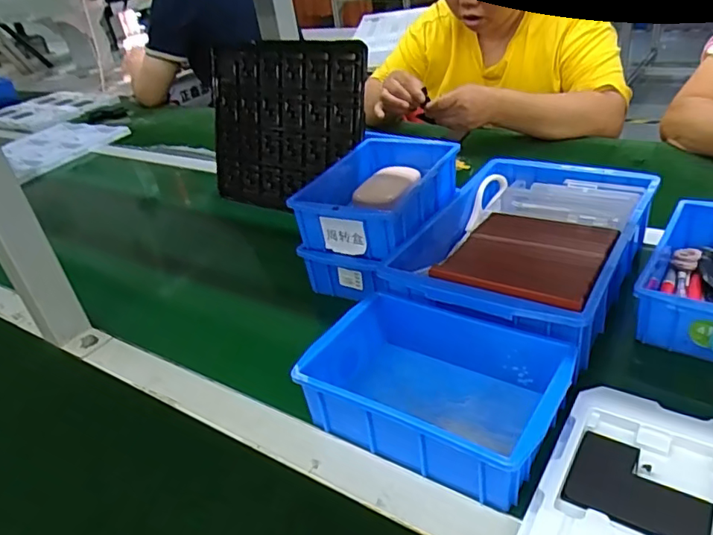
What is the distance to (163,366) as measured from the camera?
1.868 ft

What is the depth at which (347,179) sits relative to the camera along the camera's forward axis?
2.398 feet

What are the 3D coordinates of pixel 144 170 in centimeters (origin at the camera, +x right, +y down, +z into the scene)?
(-85.7, -39.5, 228.8)

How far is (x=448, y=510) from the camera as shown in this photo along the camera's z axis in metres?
0.41

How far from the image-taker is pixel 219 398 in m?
0.54

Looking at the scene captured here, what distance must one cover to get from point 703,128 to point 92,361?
36.17 inches

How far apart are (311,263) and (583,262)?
303 mm

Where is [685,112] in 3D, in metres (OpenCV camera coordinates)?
(0.539, -0.253, 0.883)

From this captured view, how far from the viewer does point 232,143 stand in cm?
96.9

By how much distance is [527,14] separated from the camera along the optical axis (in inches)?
44.40

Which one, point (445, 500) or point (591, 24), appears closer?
point (445, 500)

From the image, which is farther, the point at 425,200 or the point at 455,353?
the point at 425,200

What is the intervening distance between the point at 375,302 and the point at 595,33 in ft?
2.70

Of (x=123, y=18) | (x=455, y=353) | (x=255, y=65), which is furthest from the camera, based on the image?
(x=123, y=18)

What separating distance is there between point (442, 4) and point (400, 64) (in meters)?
0.16

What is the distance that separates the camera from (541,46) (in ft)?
3.57

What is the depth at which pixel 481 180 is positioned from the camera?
70.8 centimetres

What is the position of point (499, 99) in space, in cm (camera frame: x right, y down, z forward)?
(25.2, -29.5, 96.2)

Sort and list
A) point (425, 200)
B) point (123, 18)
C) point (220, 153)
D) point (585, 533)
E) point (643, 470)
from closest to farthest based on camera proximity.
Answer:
point (585, 533) → point (643, 470) → point (425, 200) → point (220, 153) → point (123, 18)

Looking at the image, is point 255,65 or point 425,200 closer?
point 425,200

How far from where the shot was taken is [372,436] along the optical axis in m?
0.45

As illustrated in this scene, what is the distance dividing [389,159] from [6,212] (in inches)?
18.23

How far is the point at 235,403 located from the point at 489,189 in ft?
1.38
